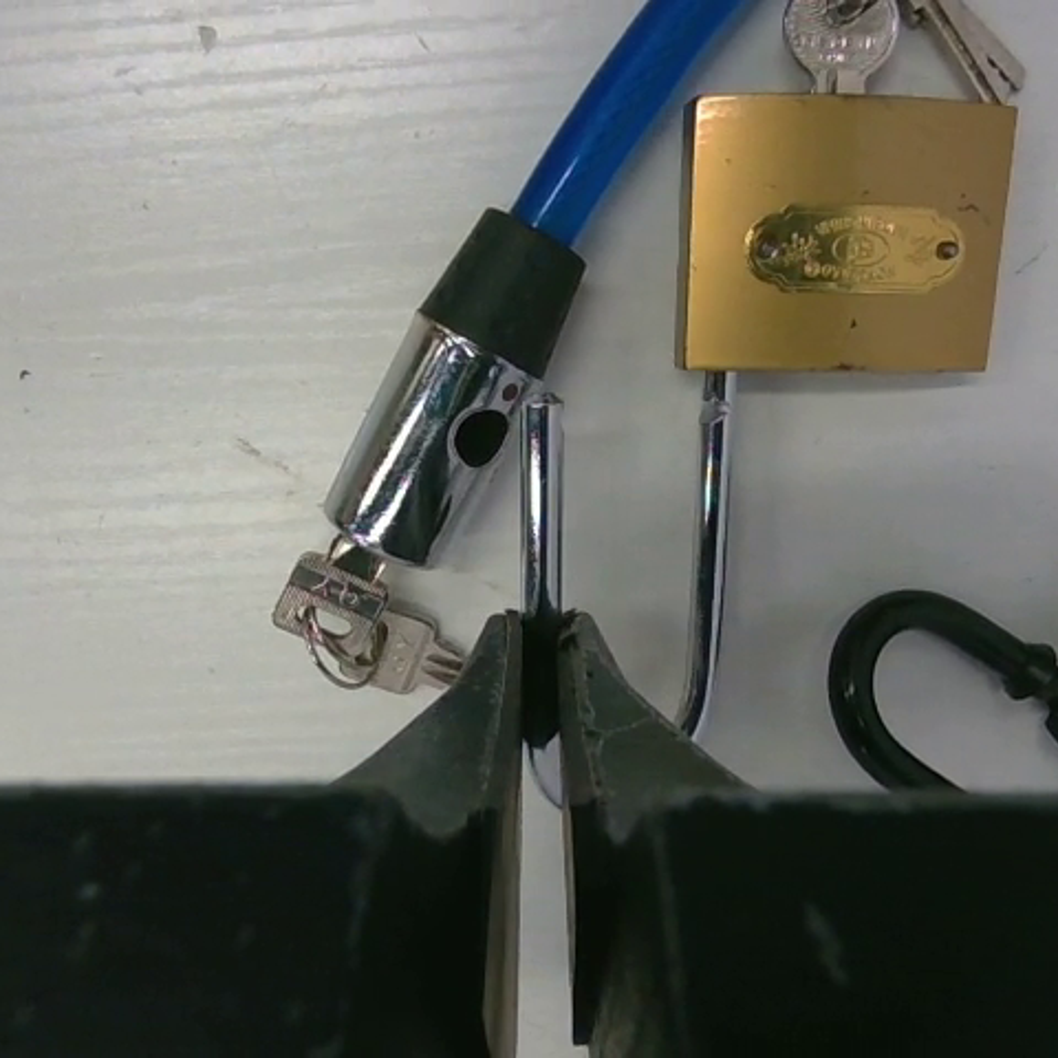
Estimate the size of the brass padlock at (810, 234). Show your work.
Physical size ≈ 5.4 cm
Edges: (683, 230), (1002, 240)
Size in pixels = √((1002 − 683)² + (240 − 230)²) = 319 px
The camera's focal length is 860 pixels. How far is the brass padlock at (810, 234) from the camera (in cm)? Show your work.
Depth = focal length × physical size / size in pixels = 860 × 5.4 / 319 = 14.6 cm
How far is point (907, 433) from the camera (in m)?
0.168
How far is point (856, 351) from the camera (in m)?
0.147
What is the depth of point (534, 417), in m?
0.140
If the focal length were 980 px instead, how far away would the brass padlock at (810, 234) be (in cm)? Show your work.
Depth = focal length × physical size / size in pixels = 980 × 5.4 / 319 = 16.6 cm
